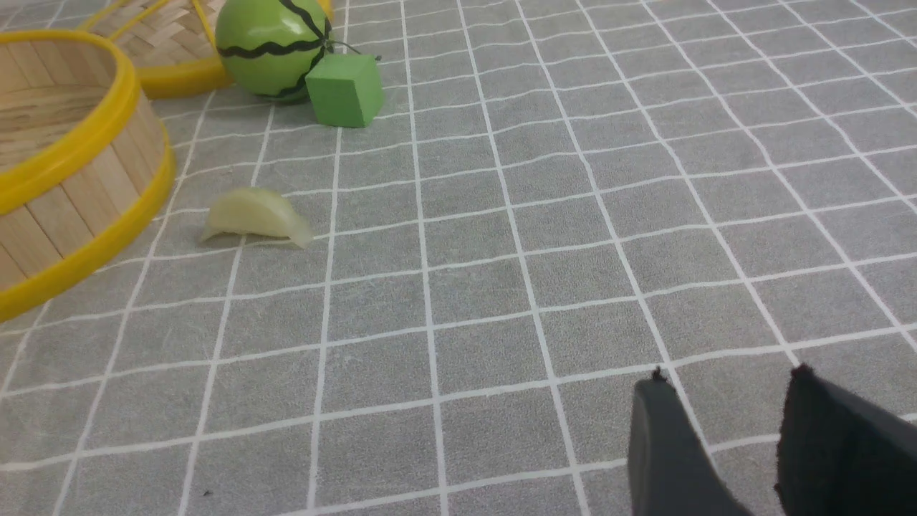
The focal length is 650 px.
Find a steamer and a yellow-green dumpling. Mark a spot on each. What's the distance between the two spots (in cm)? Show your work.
Steamer: pixel (79, 187), depth ≈ 34.0 cm
Yellow-green dumpling: pixel (257, 216), depth ≈ 35.4 cm
Gap across the image ≈ 8.8 cm
Depth gap = 35.4 - 34.0 = 1.4 cm
Straight-line distance = sqrt(gap across the image^2 + depth gap^2) = sqrt(8.8^2 + 1.4^2) = 8.9 cm
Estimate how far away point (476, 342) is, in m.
0.30
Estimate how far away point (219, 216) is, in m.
0.36
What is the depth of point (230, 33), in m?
0.43
